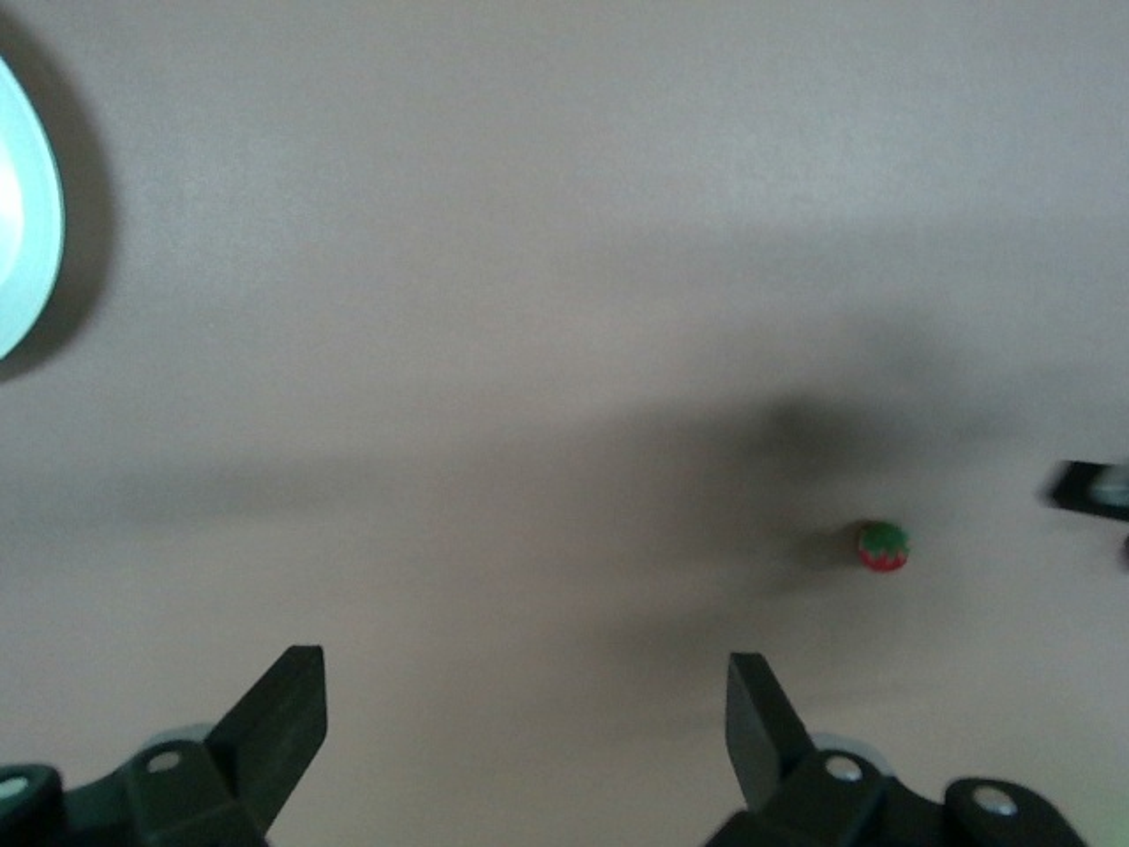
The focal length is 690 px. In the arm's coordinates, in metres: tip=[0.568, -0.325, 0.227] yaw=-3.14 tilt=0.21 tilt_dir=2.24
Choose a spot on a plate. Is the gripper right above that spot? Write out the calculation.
Plate: at (29, 175)
Going straight down, the gripper lands at: (496, 439)
Error right in the picture: about -0.206 m
Error up in the picture: about 0.140 m
Picture right, in the arm's axes = (cos(yaw), sin(yaw)) = (cos(-3.14), sin(-3.14)) = (-1.000, -0.002)
Picture up, in the arm's axes = (-sin(yaw), cos(yaw)) = (0.002, -1.000)
Move = error right * picture right + error up * picture up = -0.206 * (-1.000, -0.002) + 0.140 * (0.002, -1.000) = (0.206, -0.140) m
Target = tip + move = (0.568, -0.325) + (0.206, -0.140) = (0.774, -0.465) m
Distance to move = sqrt(0.206^2 + (-0.140)^2) = 0.249 m
Lined up (within 0.02 m)? 0.249 >= 0.02, so no
